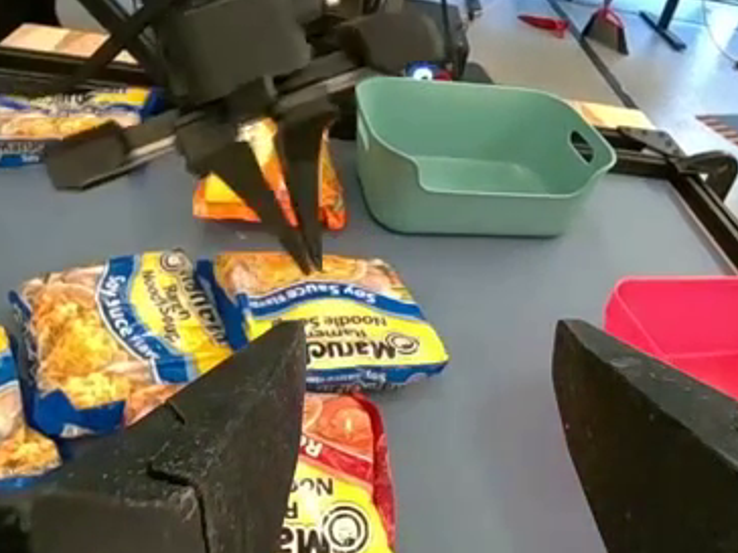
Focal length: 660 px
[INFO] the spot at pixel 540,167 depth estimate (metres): 0.624
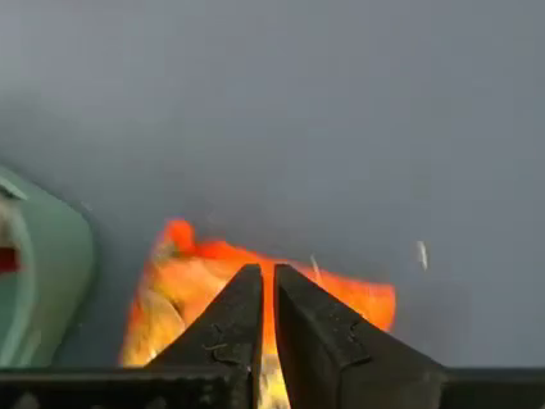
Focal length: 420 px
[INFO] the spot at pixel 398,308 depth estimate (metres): 0.212
